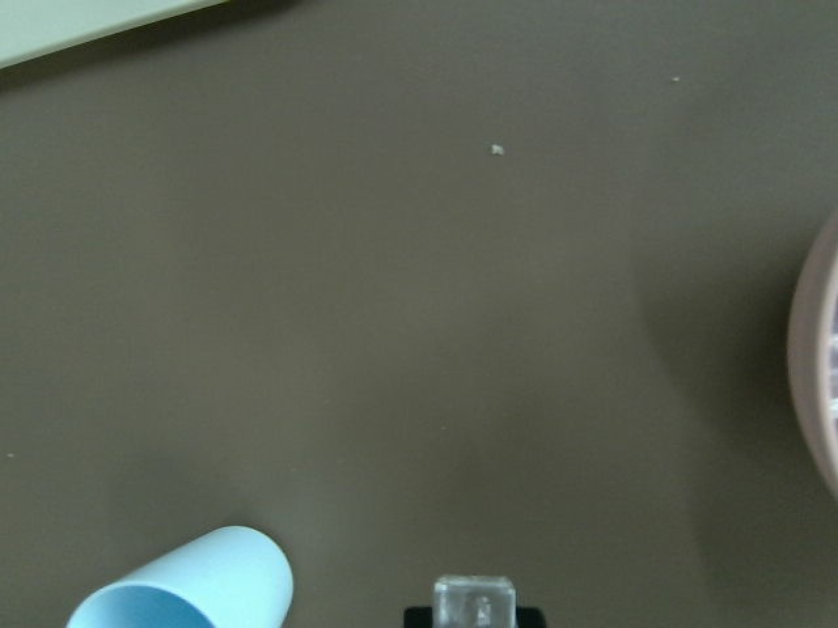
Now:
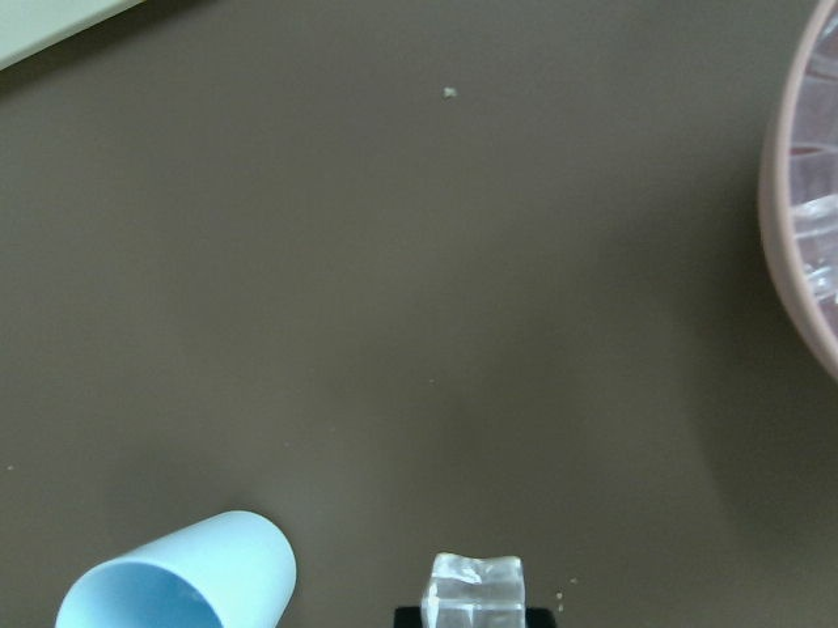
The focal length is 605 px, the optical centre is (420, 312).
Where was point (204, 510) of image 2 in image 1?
[204, 520]
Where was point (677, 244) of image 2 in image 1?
[697, 329]
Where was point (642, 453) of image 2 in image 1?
[635, 521]
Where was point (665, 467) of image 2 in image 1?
[656, 537]
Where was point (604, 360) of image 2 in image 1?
[612, 429]
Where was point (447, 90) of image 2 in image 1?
[494, 148]
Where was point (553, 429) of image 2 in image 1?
[554, 488]
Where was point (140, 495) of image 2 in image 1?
[141, 497]
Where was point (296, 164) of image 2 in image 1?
[335, 196]
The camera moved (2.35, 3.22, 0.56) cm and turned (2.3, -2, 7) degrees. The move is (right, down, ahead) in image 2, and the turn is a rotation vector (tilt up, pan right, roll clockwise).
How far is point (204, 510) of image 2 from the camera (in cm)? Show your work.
In image 1: (204, 520)
Lens distortion: small
Without the rotation = (204, 520) rotated by (-2.3, 2, -7) degrees = (253, 569)
Disparity in y = 569 - 510 = 59 px
Pixels from centre = 569 - 312 = 257 px
Depth = (focal length × move down - pixels from centre × move ahead) / disparity = (605 × 3.22 - 257 × 0.56) / 59 = (1948.1 - 143.92) / 59 = 1804.18 / 59 = 30.6 cm
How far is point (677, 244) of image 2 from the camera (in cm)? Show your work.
In image 1: (697, 329)
Lens distortion: small
Without the rotation = (697, 329) rotated by (-2.3, 2, -7) degrees = (725, 318)
Disparity in y = 318 - 244 = 74 px
Pixels from centre = 318 - 312 = 6 px
Depth = (focal length × move down - pixels from centre × move ahead) / disparity = (605 × 3.22 - 6 × 0.56) / 74 = (1948.1 - 3.36) / 74 = 1944.74 / 74 = 26.3 cm
